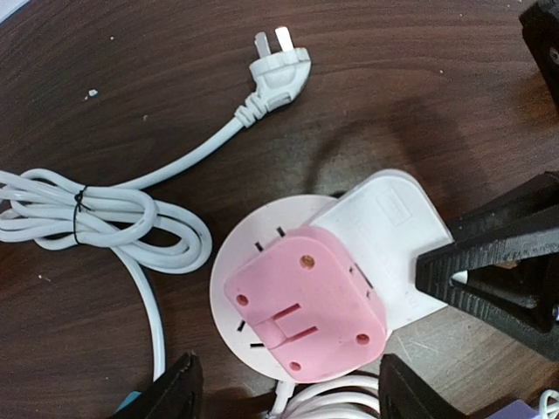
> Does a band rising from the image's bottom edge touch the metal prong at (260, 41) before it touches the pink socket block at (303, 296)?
no
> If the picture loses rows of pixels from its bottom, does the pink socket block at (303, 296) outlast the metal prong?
no
